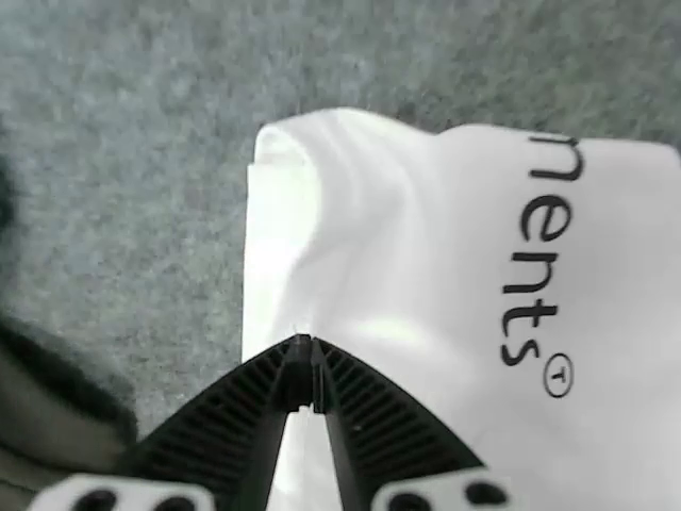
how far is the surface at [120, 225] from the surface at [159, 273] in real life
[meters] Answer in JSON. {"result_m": 0.016}
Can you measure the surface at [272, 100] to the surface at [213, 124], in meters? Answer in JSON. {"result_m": 0.016}
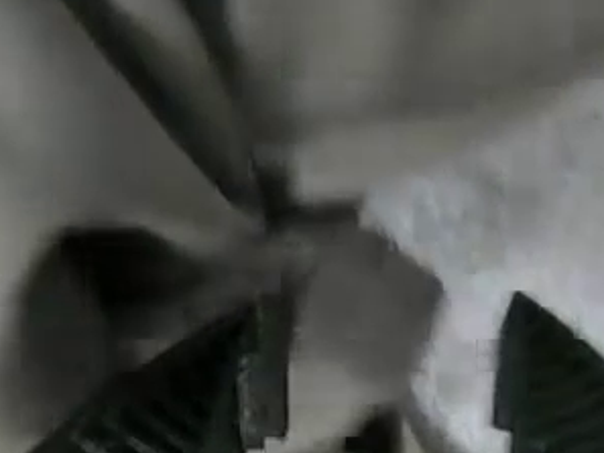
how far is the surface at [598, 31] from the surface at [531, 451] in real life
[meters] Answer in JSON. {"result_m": 0.066}
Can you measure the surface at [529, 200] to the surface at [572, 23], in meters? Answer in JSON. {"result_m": 0.034}
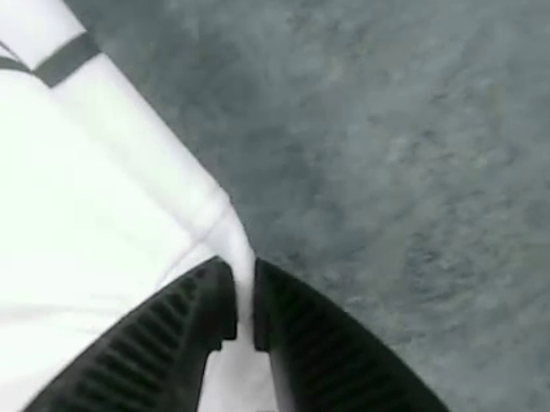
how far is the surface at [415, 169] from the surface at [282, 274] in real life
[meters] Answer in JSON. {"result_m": 0.048}
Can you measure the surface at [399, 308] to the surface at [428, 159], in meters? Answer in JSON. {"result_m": 0.045}
